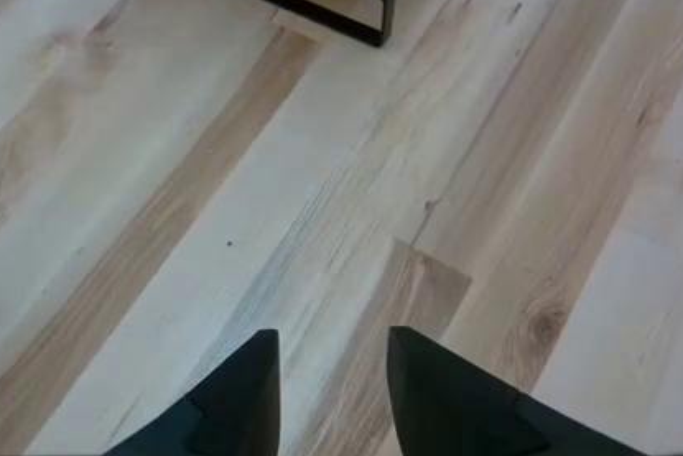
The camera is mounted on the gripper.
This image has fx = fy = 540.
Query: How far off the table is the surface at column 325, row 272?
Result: 0.0 inches
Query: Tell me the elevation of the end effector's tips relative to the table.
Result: 5.3 inches
